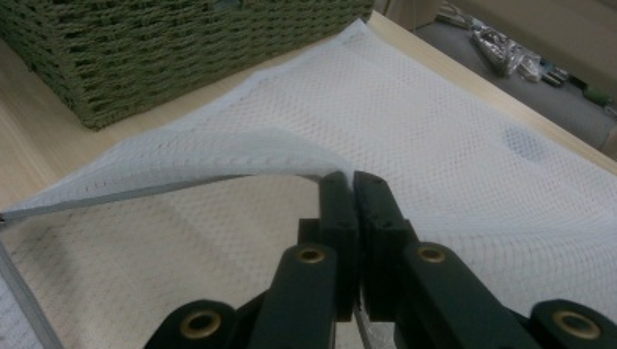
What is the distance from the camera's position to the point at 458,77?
1.428ft

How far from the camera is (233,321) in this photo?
0.056m

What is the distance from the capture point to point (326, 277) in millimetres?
63

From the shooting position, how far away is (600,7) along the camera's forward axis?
110.3cm

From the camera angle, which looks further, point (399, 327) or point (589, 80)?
point (589, 80)

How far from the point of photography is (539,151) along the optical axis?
35.8cm

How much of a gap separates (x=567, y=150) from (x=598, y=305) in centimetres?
19.8

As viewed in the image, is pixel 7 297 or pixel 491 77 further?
pixel 491 77

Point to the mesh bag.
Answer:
(457, 145)

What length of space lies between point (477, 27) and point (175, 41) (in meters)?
2.245

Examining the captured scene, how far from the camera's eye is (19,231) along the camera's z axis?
0.204 m

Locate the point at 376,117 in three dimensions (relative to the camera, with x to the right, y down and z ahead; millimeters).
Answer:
(69, -58, 344)

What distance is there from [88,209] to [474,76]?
452 millimetres

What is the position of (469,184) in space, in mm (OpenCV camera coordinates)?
(147, 9, 307)

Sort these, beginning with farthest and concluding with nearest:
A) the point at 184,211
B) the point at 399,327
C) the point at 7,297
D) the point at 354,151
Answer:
the point at 354,151
the point at 184,211
the point at 7,297
the point at 399,327

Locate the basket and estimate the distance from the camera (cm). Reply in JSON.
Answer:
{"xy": [166, 41], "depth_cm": 26.8}

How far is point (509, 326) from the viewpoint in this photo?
50mm

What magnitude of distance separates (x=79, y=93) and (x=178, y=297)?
161 mm

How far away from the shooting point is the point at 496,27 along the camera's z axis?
1.362 metres
